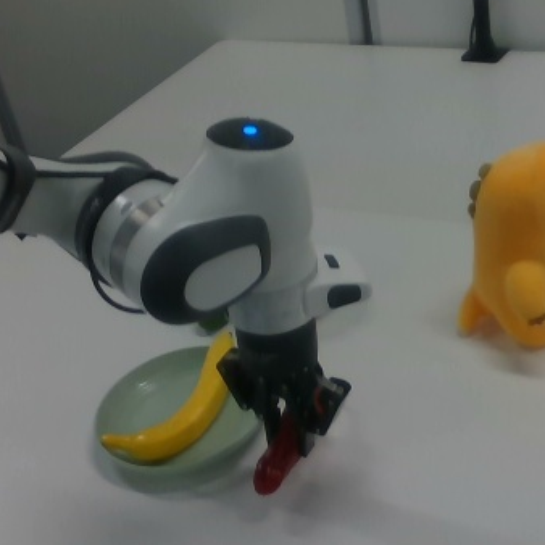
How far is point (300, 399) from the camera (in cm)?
92.4
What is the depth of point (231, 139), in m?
0.76
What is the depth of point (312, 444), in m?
0.96
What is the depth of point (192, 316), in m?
0.76
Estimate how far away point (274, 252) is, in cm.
79.9
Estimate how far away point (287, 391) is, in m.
0.91
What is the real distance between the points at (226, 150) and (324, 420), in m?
0.30
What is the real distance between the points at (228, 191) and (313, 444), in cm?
32.4
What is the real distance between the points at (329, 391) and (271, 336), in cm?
8.7
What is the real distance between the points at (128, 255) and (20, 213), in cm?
9.4
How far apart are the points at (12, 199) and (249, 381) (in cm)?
32.8
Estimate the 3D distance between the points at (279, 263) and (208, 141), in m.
0.12
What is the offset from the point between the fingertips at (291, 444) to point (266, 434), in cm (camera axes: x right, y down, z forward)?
-2.4, -1.1, -0.9
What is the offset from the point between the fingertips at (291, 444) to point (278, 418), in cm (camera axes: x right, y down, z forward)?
-1.3, -2.7, -0.5
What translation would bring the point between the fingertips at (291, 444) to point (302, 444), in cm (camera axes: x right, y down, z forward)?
1.3, -0.5, -2.7
